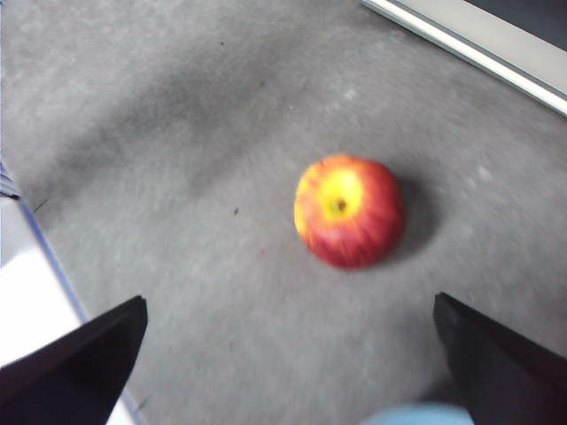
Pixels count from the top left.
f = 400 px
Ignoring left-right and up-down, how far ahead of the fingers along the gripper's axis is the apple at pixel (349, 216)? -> 114 mm
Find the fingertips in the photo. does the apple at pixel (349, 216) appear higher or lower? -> higher
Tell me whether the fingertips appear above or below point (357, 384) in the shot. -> above
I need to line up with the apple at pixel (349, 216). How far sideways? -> right 34 mm
